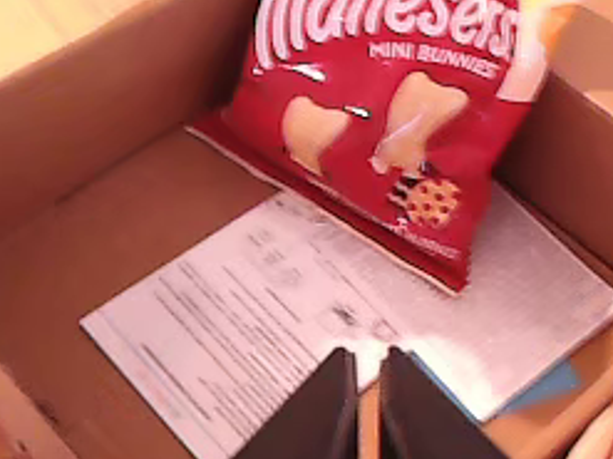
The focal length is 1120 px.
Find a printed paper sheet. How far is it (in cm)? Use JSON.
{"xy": [333, 303], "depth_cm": 39.1}
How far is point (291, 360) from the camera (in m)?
0.375
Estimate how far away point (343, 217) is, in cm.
41.1
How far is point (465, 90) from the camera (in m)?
0.375
